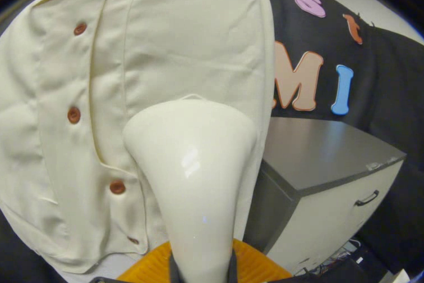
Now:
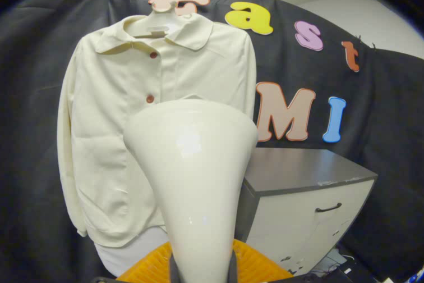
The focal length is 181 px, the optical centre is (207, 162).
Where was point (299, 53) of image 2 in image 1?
[301, 17]
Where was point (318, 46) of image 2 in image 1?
[321, 13]
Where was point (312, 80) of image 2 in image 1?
[317, 46]
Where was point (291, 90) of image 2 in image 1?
[296, 53]
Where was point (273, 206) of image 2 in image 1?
[313, 205]
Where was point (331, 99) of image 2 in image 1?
[338, 67]
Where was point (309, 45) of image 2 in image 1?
[311, 11]
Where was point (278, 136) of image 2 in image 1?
[283, 105]
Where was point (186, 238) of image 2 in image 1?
moved
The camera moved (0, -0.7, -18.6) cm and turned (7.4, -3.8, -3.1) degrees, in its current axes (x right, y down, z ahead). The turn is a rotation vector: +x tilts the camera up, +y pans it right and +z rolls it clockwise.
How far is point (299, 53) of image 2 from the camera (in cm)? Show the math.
In image 1: (301, 17)
Lens distortion: too large to triangulate
Depth by eye: about 61.5 cm
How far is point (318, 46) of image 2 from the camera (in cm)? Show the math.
In image 1: (321, 13)
Lens distortion: too large to triangulate
Depth by eye: about 59.5 cm
